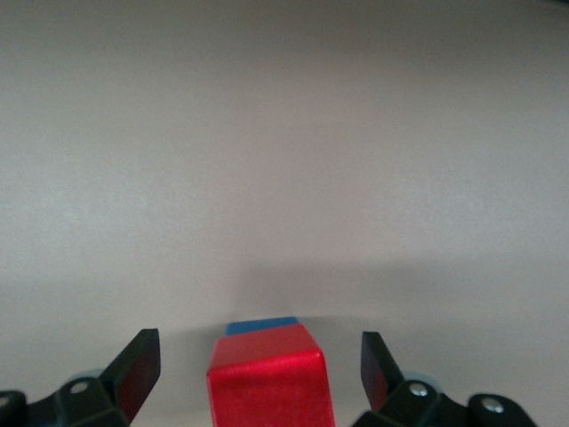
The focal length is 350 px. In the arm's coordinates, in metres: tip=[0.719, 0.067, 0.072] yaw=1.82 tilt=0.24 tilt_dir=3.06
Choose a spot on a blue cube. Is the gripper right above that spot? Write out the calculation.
Blue cube: at (261, 326)
Where the gripper would land: (264, 340)
Offset right in the image: about 0.000 m
Offset up in the image: about -0.006 m (measured in the arm's xy plane; from this camera angle, the point appears above the landing spot)
Image right, in the arm's axes = (cos(yaw), sin(yaw)) = (cos(1.82), sin(1.82)) = (-0.247, 0.969)
Image up, in the arm's axes = (-sin(yaw), cos(yaw)) = (-0.969, -0.247)
Move = offset right * image right + offset up * image up = 0.000 * (-0.247, 0.969) + (-0.006) * (-0.969, -0.247) = (0.006, 0.001) m
Target = tip + move = (0.719, 0.067) + (0.006, 0.001) = (0.725, 0.068) m
Distance to move = sqrt(0.006^2 + 0.001^2) = 0.006 m
Lined up (within 0.02 m)? 0.006 < 0.02, so yes
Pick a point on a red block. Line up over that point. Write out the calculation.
Red block: at (269, 383)
Where the gripper would land: (264, 340)
Offset right in the image: about 0.003 m
Offset up in the image: about -0.014 m
Image right, in the arm's axes = (cos(yaw), sin(yaw)) = (cos(1.82), sin(1.82)) = (-0.247, 0.969)
Image up, in the arm's axes = (-sin(yaw), cos(yaw)) = (-0.969, -0.247)
Move = offset right * image right + offset up * image up = 0.003 * (-0.247, 0.969) + (-0.014) * (-0.969, -0.247) = (0.013, 0.006) m
Target = tip + move = (0.719, 0.067) + (0.013, 0.006) = (0.732, 0.073) m
Distance to move = sqrt(0.013^2 + 0.006^2) = 0.014 m
Lined up to begin with (within 0.02 m)? 0.014 < 0.02, so yes
